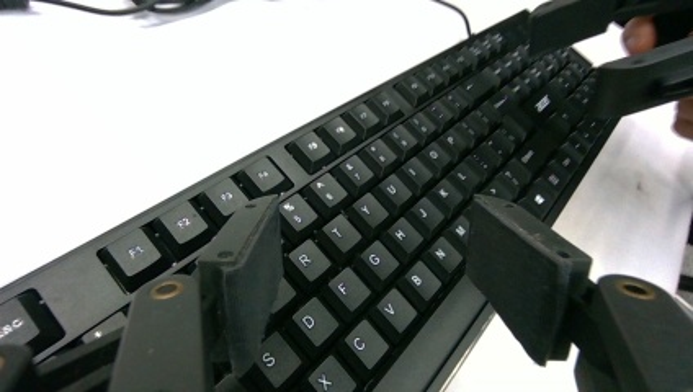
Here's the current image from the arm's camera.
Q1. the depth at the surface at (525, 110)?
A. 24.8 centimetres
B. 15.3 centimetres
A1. A.

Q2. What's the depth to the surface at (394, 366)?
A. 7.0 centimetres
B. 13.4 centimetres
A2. B.

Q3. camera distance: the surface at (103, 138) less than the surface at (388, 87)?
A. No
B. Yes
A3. B.

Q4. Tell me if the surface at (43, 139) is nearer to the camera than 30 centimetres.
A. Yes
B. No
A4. A.

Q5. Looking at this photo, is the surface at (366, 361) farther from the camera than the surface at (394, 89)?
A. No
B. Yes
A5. A.

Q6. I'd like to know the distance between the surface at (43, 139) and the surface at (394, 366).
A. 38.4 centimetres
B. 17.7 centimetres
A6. B.

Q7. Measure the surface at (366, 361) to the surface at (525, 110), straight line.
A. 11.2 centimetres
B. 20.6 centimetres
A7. B.

